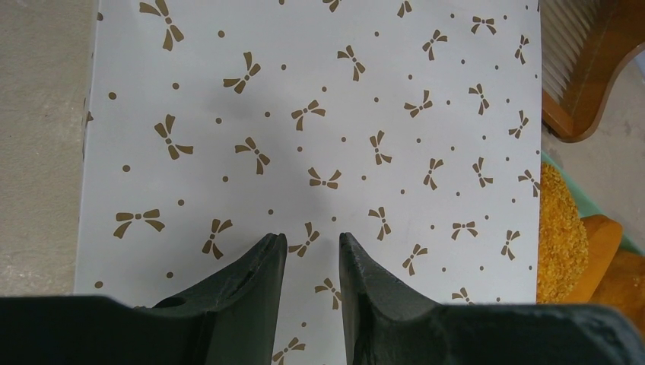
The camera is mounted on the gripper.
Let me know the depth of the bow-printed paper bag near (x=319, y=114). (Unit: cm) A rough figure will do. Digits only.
16

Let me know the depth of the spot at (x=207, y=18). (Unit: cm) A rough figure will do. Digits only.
13

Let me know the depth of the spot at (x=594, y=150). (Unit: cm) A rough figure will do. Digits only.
40

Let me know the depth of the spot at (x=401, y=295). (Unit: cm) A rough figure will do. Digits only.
8

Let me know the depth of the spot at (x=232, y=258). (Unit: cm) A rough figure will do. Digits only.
15

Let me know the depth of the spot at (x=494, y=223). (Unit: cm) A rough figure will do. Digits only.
19

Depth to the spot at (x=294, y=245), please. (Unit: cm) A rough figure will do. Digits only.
16

